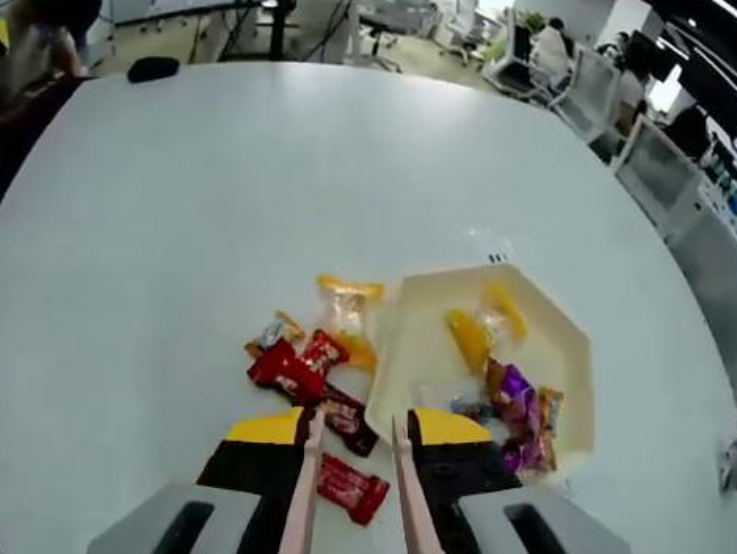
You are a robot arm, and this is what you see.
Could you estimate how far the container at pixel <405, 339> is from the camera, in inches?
10.0 inches.

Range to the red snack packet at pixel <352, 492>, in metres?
0.178 metres.

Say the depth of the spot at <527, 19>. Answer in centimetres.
259.0 centimetres.

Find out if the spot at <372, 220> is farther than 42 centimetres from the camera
Nope.

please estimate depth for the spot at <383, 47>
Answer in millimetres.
2962 millimetres.

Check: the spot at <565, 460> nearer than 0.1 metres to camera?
Nope.

